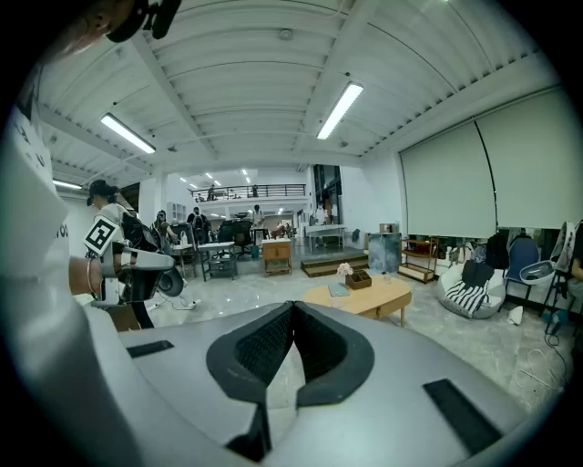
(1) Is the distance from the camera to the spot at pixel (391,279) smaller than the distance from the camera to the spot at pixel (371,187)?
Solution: yep
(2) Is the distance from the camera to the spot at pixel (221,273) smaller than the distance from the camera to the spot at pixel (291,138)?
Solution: nope
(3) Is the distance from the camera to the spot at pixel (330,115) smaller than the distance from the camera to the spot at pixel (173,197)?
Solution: yep
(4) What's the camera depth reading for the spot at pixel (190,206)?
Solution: about 5.1 metres
